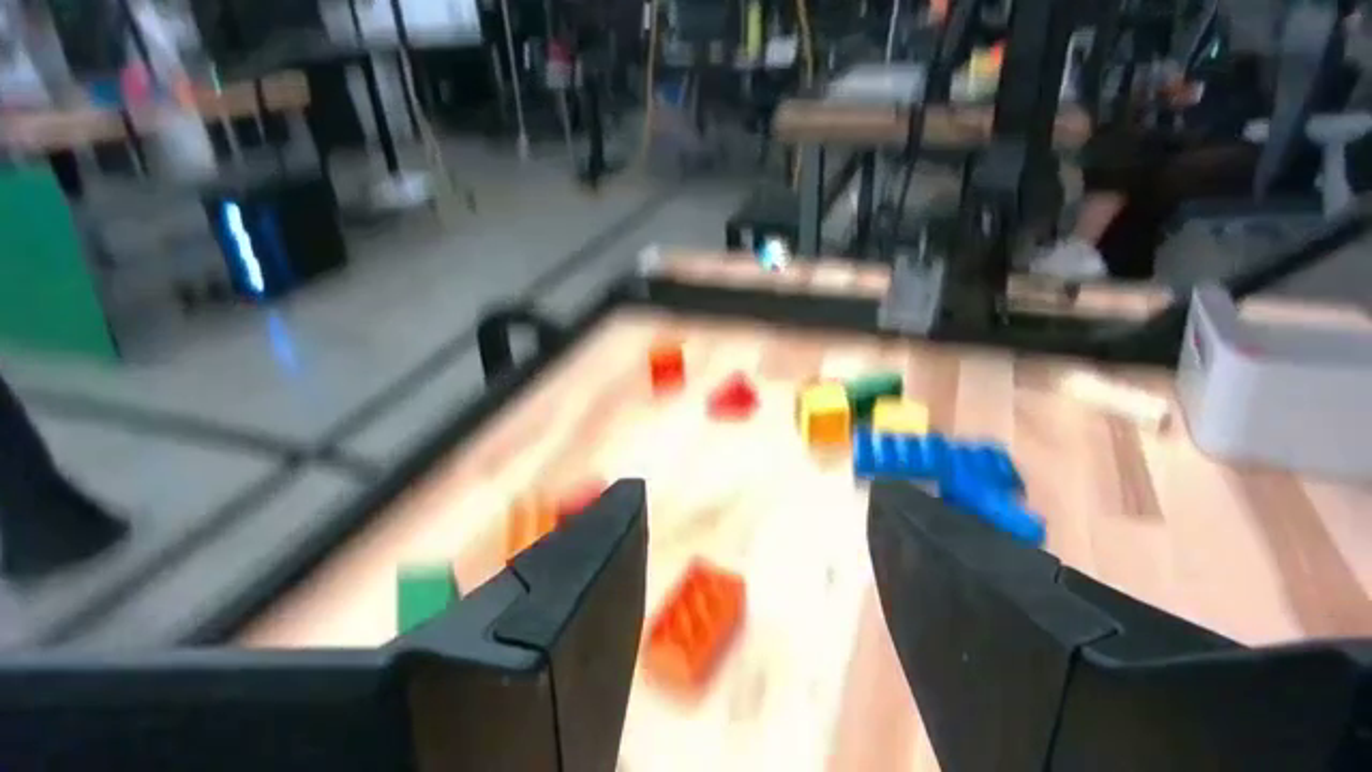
Along the image's vertical axis, the yellow block near (897, 414) is displaced from the orange block near (697, 620) in this direction: up.
the depth move for the yellow block near (897, 414) to reach the orange block near (697, 620), relative to the camera, is closer
Centring the yellow block near (897, 414) horizontally in the photo means moving it to the left.
